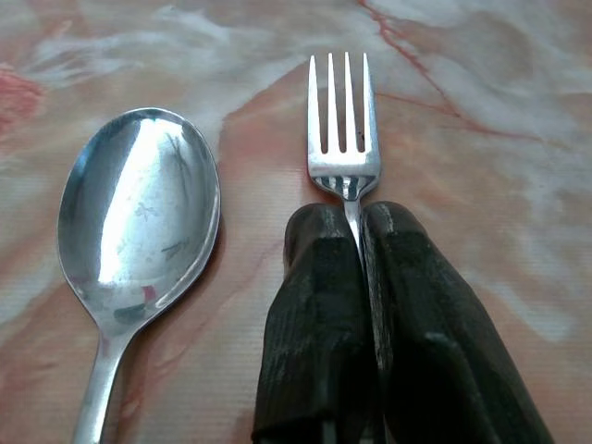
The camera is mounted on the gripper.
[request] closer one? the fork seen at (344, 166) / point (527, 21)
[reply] The fork seen at (344, 166).
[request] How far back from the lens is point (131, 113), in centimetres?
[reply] 11.5 centimetres.
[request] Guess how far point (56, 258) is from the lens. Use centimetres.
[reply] 9.4 centimetres.
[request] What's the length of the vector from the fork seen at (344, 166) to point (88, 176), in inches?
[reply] 3.1 inches.
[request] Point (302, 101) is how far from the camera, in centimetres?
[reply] 13.7 centimetres.
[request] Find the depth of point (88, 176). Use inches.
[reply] 4.2 inches.
